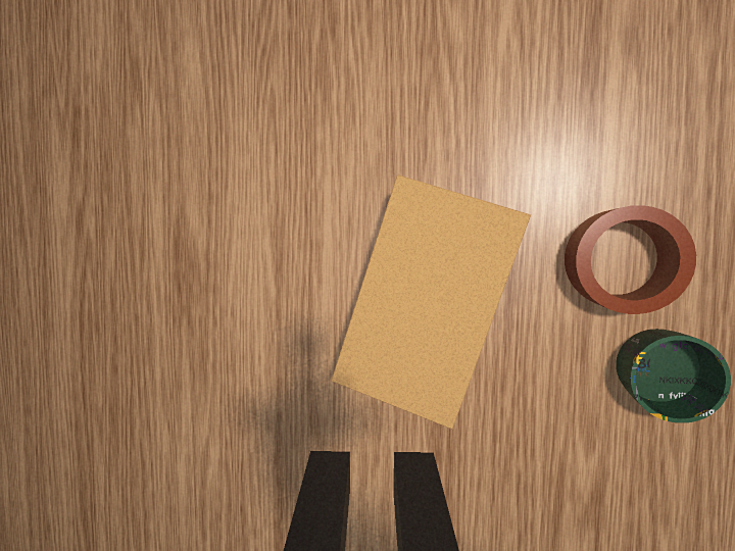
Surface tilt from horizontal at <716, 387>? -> 89°.
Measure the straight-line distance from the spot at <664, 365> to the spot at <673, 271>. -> 104 millimeters.
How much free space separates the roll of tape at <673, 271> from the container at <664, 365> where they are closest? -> 27 millimeters.
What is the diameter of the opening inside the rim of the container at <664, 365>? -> 75 millimeters.
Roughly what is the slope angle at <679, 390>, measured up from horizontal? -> 1°.
